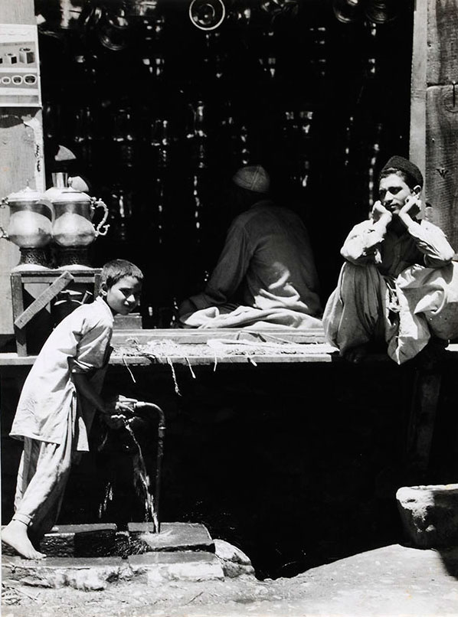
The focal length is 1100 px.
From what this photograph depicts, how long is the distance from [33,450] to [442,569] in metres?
2.42

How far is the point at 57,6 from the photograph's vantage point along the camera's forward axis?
8023 mm

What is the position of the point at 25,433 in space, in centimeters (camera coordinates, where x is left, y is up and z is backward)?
(113, -69, -611)

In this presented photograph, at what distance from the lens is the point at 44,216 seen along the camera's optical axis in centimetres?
684

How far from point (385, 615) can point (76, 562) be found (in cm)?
166

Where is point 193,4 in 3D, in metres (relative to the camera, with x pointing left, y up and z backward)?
(0.27, 2.27, -8.25)

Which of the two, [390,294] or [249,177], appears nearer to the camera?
[390,294]

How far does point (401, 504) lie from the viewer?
666 cm

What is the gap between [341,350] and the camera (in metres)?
6.99

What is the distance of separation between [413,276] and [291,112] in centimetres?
312

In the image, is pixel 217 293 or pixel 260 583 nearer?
pixel 260 583

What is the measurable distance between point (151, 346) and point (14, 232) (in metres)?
1.19

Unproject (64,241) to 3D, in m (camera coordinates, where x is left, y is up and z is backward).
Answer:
(1.02, 0.42, -6.84)

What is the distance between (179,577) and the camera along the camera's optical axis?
19.2 feet

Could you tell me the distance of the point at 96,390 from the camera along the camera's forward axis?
260 inches

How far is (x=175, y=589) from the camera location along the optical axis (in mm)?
5754

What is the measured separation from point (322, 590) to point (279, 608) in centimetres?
47

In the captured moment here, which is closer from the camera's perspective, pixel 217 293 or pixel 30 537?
pixel 30 537

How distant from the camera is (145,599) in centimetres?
564

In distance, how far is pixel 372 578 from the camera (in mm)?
6203

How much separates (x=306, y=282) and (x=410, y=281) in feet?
5.72
